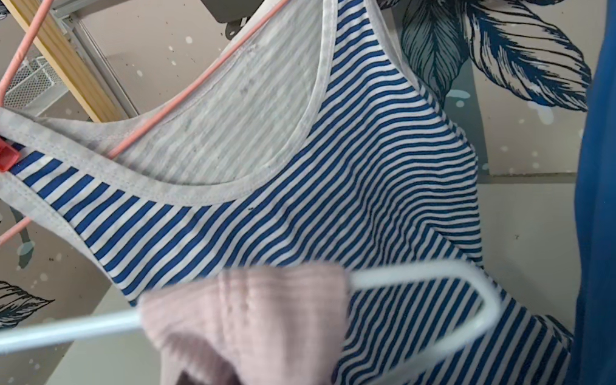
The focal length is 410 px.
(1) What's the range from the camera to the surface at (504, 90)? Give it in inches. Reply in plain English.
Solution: From where the picture was taken, the surface at (504, 90) is about 22.9 in away.
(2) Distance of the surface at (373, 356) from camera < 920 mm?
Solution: Yes.
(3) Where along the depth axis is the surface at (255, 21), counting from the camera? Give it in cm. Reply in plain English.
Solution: The surface at (255, 21) has a depth from the camera of 28.1 cm.
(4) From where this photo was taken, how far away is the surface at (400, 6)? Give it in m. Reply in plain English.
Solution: Relative to the camera, the surface at (400, 6) sits at a depth of 0.541 m.
